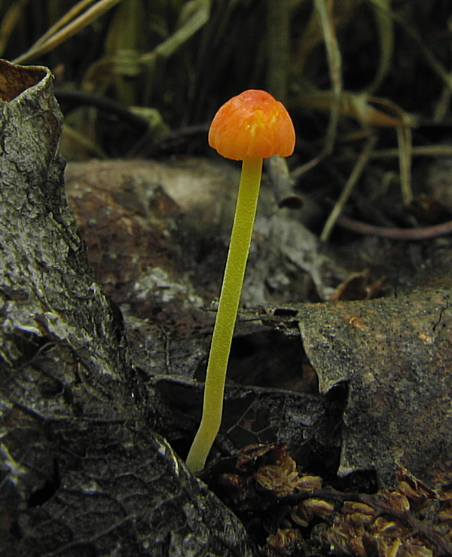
- Work out how far the mushroom at x=247, y=144 is from the camera's viewpoint.
- 6.3 cm.
- From where this photo was taken, how far away is the yellow mushroom stem?
- Looks like 7.0 cm.
- i need the depth for the orange mushroom cap
- Maybe 6.3 cm.
- How far does the camera sit from the point at x=395, y=372?
- 7.5 cm.
- Straight-line distance, the mushroom at x=247, y=144 to the point at x=395, y=372?
- Roughly 2.6 cm in a straight line.
- depth from camera for the point at x=93, y=397
- That's 6.4 cm.
